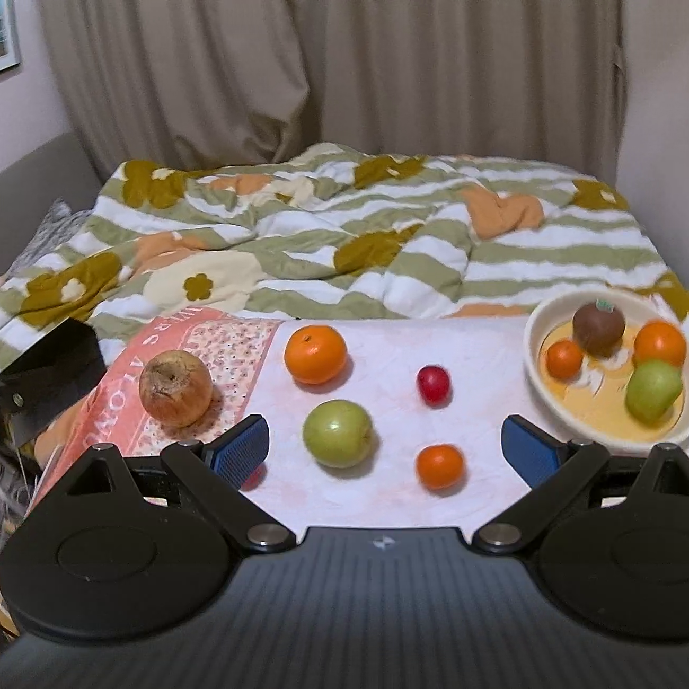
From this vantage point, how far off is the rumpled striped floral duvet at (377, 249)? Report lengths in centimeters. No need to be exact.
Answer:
80
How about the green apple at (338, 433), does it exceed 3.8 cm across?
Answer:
Yes
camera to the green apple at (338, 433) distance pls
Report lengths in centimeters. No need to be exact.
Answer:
28
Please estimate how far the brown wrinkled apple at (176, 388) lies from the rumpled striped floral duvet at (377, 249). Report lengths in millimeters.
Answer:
567
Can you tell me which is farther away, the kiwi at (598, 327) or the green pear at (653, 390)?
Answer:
kiwi
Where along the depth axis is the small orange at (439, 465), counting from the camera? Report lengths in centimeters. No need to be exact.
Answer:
27
